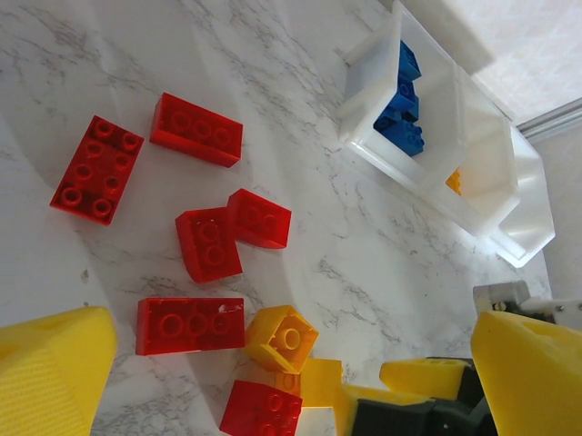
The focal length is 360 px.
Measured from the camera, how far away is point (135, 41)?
0.269 m

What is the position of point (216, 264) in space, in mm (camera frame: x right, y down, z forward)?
(-48, 32, 235)

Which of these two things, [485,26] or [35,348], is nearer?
[35,348]

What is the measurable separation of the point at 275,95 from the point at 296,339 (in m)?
0.228

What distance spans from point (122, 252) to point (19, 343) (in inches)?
6.37

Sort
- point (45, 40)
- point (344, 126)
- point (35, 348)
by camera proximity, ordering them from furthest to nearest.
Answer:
point (344, 126) > point (45, 40) > point (35, 348)

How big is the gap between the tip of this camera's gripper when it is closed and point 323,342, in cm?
21.8

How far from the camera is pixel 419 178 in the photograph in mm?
389

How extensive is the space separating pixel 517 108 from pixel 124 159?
84.1cm

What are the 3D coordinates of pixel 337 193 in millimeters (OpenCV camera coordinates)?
(49, -23, 361)

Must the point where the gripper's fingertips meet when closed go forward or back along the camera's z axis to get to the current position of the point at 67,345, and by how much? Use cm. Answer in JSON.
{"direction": "back", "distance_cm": 2.2}

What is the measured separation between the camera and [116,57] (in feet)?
0.841

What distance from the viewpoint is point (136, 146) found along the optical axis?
23.0 centimetres

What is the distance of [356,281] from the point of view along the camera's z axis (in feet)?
1.122

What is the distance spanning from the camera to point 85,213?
0.654ft

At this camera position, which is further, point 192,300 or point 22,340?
point 192,300

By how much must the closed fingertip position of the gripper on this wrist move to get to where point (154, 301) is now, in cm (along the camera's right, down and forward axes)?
(-7.9, 1.9, 10.9)

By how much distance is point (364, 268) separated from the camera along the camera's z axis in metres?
0.354

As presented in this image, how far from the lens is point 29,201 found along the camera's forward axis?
200mm

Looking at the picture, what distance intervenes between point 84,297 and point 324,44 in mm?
368

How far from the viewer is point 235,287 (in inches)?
10.37

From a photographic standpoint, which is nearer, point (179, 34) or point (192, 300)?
point (192, 300)

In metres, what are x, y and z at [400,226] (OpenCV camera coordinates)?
(0.128, 0.012, 0.412)

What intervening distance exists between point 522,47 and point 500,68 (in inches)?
2.02

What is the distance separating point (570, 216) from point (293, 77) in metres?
0.667

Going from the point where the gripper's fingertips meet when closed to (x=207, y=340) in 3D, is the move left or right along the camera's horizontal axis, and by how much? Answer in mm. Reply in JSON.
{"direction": "left", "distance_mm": 52}

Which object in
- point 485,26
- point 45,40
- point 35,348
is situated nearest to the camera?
point 35,348
